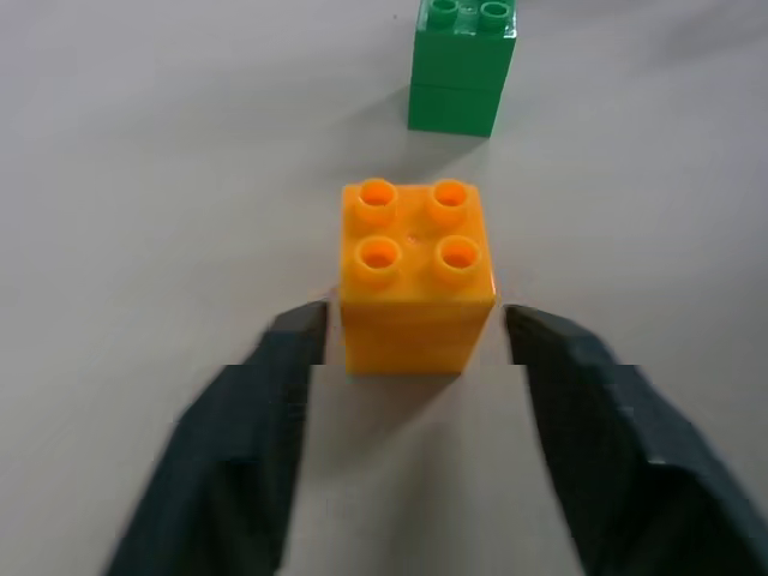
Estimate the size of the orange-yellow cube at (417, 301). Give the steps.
Physical size ≈ 4.6 cm
Edges: (417, 185), (417, 372)
Size in the image = 372 - 185 = 187 px
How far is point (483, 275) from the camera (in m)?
0.099
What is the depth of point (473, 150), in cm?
17.3
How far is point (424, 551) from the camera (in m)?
0.101
